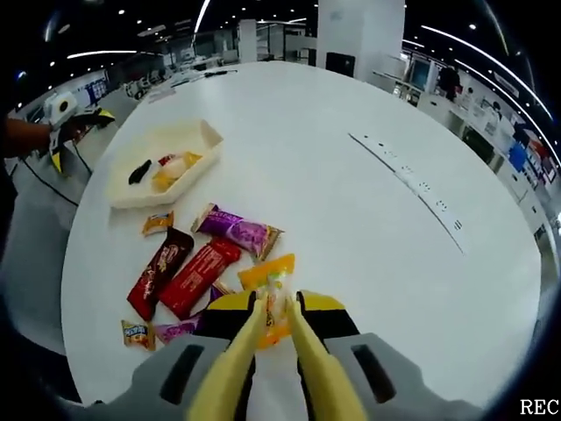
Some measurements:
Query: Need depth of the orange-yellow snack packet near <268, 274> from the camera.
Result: 0.136 meters
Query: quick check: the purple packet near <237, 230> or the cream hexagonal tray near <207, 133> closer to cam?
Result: the purple packet
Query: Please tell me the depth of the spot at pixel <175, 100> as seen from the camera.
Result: 0.547 meters
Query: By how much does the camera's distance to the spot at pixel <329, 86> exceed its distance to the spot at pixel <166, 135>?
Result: 0.287 meters
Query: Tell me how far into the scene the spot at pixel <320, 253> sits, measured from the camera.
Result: 0.169 meters
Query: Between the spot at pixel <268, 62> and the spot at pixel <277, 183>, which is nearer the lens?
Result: the spot at pixel <277, 183>
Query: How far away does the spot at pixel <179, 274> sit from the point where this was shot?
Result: 0.142 meters
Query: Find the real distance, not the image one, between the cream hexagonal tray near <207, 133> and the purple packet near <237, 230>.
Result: 0.207 meters
